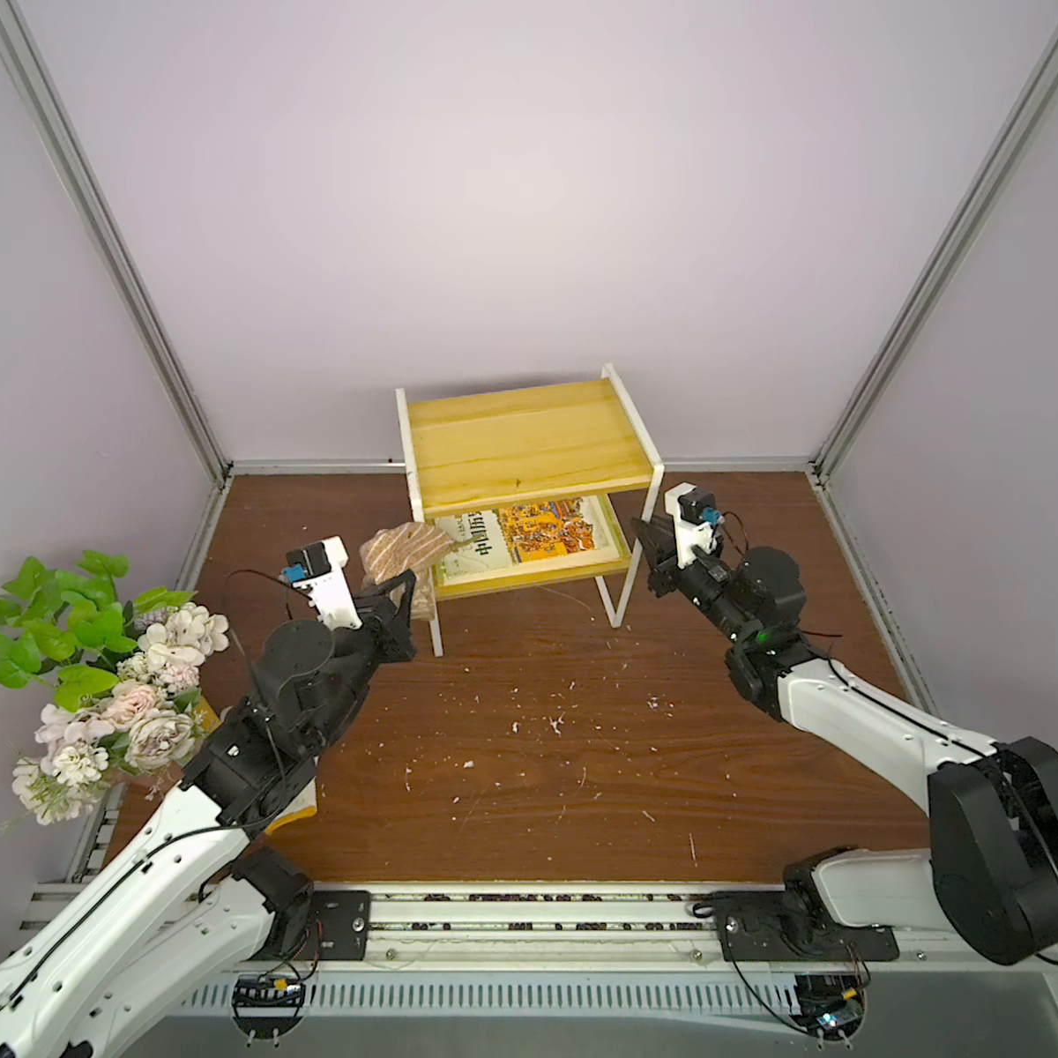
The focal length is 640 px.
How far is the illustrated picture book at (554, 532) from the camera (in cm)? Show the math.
Actual size ≈ 14.8 cm
Opposite edges: (503, 536), (605, 527)
Size in pixels = √((605 − 503)² + (536 − 527)²) = 102 px
Distance from the camera = focal length × actual size ÷ size in pixels = 640 × 14.8 ÷ 102 = 92.9 cm
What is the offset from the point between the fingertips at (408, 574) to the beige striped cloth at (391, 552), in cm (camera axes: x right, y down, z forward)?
-1.5, -2.6, -2.7
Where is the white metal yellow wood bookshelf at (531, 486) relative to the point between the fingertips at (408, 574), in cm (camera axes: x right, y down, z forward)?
13.9, -10.0, 4.8
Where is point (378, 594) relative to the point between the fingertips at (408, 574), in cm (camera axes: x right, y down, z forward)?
-2.2, 1.5, -6.6
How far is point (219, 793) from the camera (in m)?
0.503
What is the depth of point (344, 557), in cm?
62.4
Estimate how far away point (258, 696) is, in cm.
50.8
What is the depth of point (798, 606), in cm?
63.3
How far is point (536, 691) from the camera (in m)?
0.943
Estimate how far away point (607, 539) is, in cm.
90.5
